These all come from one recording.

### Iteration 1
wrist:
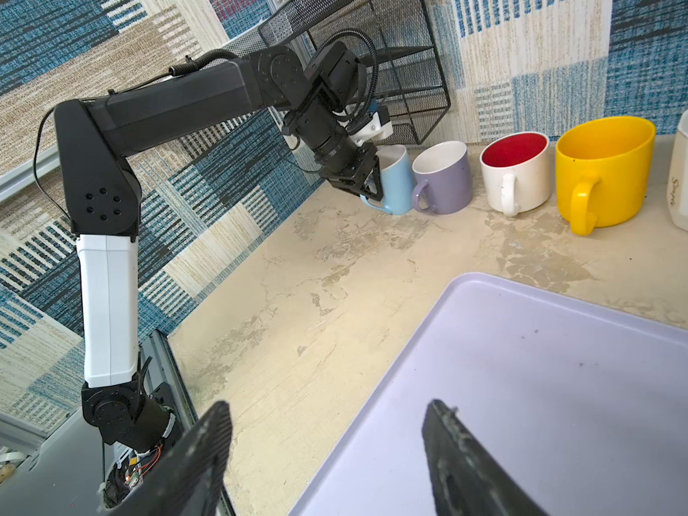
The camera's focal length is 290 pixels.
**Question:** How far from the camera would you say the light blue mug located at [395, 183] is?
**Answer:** 51.9 cm

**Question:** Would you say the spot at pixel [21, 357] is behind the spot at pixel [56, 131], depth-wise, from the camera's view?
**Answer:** Yep

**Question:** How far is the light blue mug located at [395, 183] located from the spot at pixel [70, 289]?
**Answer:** 70.5 cm


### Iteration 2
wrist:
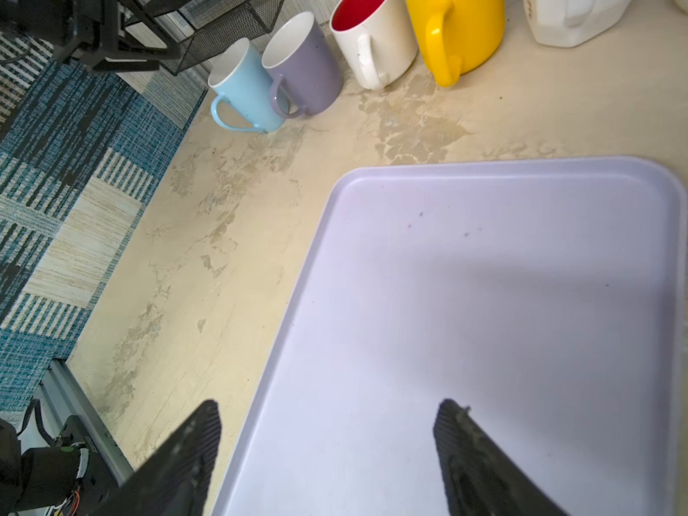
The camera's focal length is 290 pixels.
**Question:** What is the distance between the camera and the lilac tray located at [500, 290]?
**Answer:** 22.2 cm

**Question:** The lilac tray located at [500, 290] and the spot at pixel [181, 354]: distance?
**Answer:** 38.1 cm

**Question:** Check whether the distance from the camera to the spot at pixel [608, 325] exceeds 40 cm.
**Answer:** Nope

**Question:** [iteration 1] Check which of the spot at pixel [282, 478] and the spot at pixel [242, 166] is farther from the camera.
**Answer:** The spot at pixel [242, 166]


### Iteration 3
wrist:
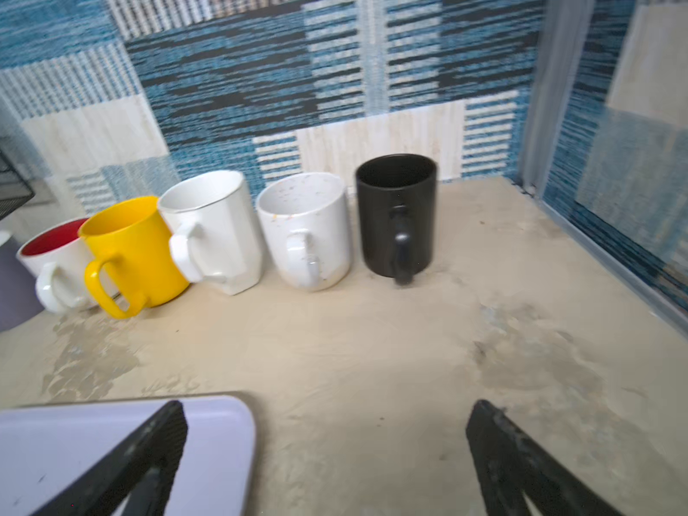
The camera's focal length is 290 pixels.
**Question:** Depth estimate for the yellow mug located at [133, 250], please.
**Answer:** 27.6 cm

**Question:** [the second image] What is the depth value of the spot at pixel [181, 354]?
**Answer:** 37.8 cm

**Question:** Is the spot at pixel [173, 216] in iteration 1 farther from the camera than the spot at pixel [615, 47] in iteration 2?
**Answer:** Yep

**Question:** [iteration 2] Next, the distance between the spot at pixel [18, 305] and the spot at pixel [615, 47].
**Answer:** 94.1 cm

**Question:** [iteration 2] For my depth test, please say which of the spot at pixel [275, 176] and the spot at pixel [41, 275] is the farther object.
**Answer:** The spot at pixel [41, 275]

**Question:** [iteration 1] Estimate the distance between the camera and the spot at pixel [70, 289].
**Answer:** 58.7 cm

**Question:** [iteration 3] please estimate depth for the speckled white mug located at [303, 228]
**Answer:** 25.0 cm

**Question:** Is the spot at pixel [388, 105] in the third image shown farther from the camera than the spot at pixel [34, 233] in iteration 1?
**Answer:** Nope

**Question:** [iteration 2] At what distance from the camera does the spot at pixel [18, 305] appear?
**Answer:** 53.2 cm

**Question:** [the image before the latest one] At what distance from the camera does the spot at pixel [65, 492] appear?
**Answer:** 35.4 cm

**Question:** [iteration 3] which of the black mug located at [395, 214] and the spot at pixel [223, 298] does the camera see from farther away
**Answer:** The spot at pixel [223, 298]

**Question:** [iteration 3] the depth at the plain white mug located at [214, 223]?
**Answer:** 25.7 cm

